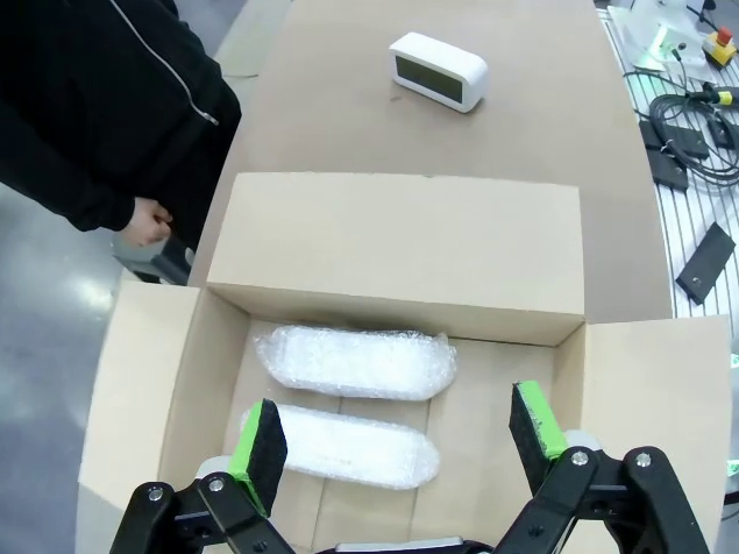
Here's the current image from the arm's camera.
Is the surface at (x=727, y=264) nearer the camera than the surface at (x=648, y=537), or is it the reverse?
the surface at (x=648, y=537)
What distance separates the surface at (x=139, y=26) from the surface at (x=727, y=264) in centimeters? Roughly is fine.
101 cm
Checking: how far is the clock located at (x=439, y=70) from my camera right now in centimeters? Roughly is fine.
49 cm
